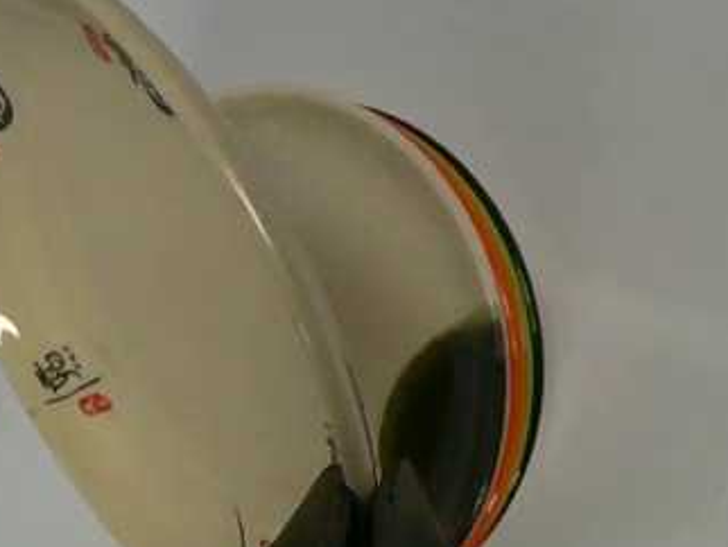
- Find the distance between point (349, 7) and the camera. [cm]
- about 28 centimeters
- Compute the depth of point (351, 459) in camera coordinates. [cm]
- about 13 centimeters
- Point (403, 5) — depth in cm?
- about 27 centimeters
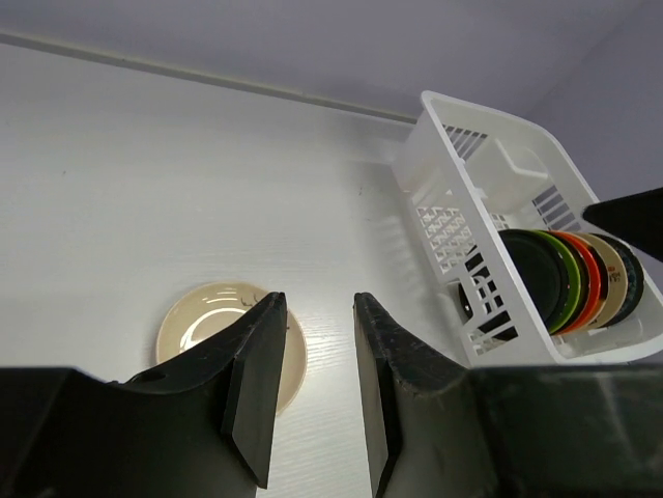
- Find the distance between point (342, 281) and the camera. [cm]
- about 52 centimeters
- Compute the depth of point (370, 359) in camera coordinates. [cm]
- about 9 centimeters
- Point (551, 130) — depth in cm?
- about 89 centimeters
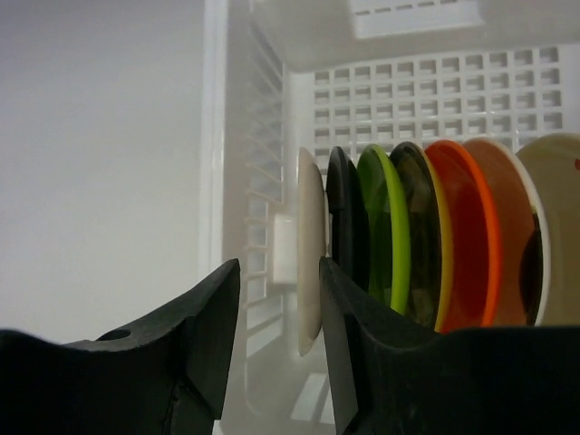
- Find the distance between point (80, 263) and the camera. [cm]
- about 41 centimeters
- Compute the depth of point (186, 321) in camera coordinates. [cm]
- about 8 centimeters
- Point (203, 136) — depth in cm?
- about 23 centimeters
